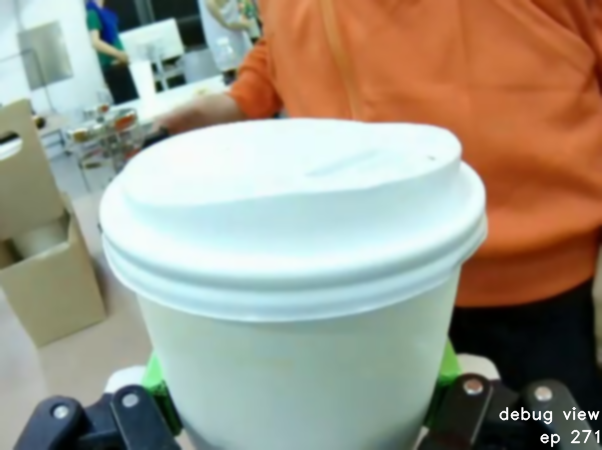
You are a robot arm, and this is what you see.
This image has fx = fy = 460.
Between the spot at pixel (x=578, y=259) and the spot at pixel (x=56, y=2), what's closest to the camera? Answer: spot at pixel (x=578, y=259)
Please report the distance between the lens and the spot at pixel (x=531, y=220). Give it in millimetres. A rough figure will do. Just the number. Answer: 272
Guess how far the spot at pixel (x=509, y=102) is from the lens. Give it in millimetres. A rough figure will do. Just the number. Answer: 253
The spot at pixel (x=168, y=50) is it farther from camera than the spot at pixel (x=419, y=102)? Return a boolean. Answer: True
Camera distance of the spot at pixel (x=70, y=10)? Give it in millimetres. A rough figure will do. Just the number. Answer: 5160
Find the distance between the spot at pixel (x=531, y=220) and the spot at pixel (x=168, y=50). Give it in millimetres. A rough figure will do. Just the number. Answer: 5116
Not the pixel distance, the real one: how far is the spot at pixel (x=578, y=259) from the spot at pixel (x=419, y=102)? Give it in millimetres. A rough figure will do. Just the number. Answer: 159
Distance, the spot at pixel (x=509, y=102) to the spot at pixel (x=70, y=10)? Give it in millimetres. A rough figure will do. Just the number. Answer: 6476
